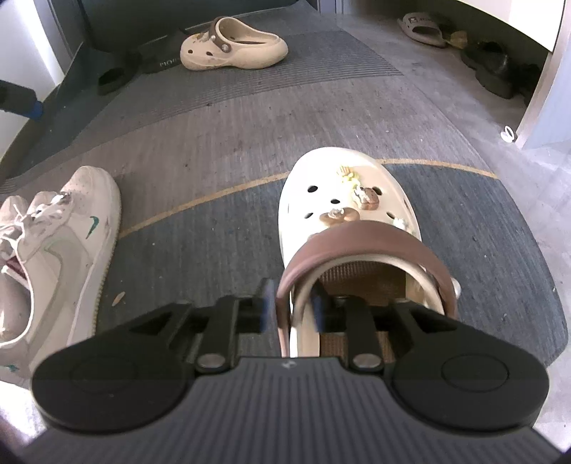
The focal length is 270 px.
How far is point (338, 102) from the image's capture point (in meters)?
0.327

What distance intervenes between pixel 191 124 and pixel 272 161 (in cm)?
15.4

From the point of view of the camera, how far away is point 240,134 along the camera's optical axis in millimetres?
300

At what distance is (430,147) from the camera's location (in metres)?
0.268

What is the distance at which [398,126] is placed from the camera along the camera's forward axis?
0.291 metres

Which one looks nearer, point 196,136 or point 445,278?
point 445,278

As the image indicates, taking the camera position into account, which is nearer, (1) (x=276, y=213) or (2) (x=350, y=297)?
(2) (x=350, y=297)

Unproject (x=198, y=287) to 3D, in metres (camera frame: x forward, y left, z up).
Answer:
(0.196, 0.073, -0.046)

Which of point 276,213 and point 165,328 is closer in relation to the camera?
point 165,328

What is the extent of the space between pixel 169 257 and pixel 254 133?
174mm

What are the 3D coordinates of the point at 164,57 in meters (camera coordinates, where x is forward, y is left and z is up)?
(0.469, 0.292, 0.392)

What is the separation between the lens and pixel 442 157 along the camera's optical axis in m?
0.257

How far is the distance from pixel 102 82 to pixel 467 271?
860 mm

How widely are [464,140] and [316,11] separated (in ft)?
2.340

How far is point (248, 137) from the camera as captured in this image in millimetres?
295

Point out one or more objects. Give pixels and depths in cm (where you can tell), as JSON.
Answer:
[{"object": "cream clog", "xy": [348, 218]}, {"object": "dark mat", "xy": [500, 228], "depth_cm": 20.1}, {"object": "brown heel strap", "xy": [360, 239]}, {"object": "white sneaker", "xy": [54, 257]}]

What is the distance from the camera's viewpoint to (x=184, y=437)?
3.3 cm

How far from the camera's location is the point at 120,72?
1.726 feet
